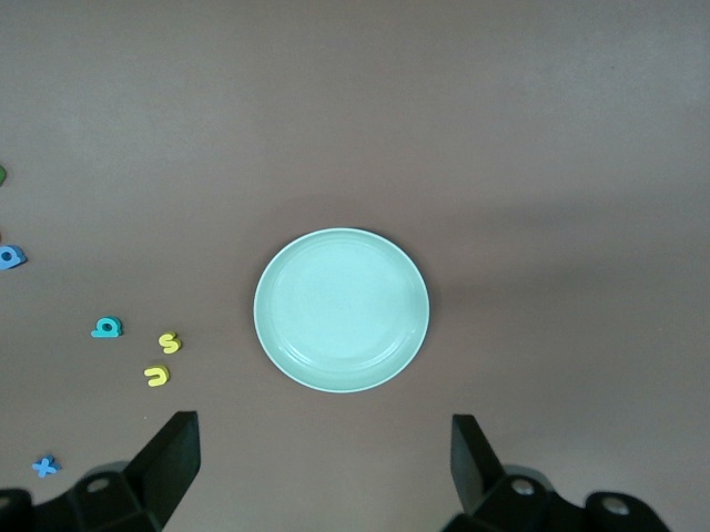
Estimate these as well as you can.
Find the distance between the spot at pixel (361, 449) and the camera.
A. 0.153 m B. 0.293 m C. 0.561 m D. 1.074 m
C.
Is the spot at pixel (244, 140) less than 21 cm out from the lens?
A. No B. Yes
A.
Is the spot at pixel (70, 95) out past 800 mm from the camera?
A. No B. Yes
A.
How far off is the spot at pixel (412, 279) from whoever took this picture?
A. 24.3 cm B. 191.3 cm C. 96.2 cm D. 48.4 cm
D.
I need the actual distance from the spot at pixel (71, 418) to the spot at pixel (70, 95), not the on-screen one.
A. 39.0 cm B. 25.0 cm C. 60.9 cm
A.
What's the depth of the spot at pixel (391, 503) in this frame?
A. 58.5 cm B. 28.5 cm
A.
